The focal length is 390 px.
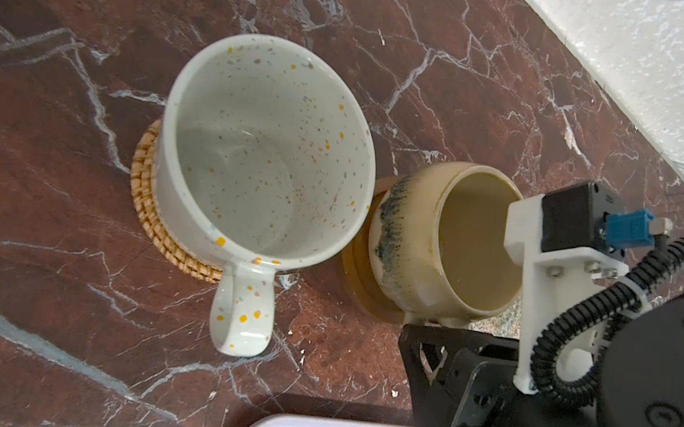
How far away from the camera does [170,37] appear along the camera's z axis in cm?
25.4

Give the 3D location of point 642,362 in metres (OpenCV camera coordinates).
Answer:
(0.069, 0.032, 0.079)

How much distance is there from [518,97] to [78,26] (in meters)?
0.380

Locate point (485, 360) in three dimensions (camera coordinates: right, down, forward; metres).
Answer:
(0.060, 0.057, 0.150)

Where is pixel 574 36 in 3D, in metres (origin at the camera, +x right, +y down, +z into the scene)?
(0.310, -0.217, 0.512)

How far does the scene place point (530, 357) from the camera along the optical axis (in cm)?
15.4

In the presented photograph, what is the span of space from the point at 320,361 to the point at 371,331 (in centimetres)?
4.6

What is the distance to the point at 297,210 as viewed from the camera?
0.252m

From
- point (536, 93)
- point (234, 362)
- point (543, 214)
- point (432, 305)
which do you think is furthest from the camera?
point (536, 93)

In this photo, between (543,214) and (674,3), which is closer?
(543,214)

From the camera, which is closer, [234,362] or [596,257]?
[596,257]

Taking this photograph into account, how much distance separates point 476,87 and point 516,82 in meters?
0.067

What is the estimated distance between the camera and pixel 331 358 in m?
0.272

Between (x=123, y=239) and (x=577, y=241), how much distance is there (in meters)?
0.231

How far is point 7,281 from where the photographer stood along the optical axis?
0.200m

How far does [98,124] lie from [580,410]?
0.270 meters

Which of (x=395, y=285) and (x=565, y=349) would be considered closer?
(x=565, y=349)

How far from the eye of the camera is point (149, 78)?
245mm

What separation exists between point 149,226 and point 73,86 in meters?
0.076

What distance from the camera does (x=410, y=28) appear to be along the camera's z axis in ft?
1.151

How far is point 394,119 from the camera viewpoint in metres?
0.330

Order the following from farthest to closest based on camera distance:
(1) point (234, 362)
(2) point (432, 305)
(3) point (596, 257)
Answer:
(1) point (234, 362) > (2) point (432, 305) > (3) point (596, 257)

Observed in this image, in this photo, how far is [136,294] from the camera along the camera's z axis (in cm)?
22.3
